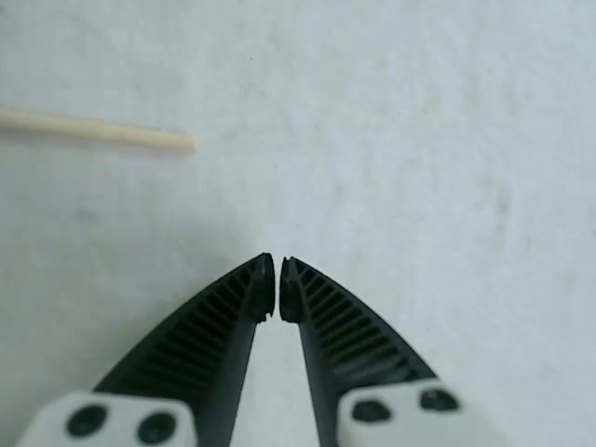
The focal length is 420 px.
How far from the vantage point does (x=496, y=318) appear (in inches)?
8.18

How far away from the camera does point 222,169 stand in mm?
161

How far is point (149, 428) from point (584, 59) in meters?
0.24

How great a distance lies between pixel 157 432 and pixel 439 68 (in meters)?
0.18

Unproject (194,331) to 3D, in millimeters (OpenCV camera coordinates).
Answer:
(-23, 26, 98)

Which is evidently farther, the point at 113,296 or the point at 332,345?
the point at 113,296

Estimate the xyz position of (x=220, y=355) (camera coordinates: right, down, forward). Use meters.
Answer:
(-0.016, 0.030, 0.092)

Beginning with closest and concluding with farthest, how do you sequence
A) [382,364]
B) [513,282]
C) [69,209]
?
[382,364] < [69,209] < [513,282]

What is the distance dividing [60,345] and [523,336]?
0.685ft

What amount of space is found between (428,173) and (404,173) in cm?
1.2

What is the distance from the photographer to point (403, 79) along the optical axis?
184 millimetres

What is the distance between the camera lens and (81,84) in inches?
5.78

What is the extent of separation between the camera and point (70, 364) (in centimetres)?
14.7

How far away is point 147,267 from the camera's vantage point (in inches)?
6.04

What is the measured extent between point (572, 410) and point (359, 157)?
0.19 meters

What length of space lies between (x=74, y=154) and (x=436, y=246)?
0.15 metres

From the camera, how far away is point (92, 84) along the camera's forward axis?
0.15m

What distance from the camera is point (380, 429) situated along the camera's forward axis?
0.07 metres

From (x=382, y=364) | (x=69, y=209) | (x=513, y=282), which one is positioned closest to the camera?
(x=382, y=364)

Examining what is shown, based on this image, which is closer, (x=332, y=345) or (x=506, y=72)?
(x=332, y=345)

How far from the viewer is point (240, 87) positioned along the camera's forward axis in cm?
16.4

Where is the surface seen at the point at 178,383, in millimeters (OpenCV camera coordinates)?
(-23, 33, 84)
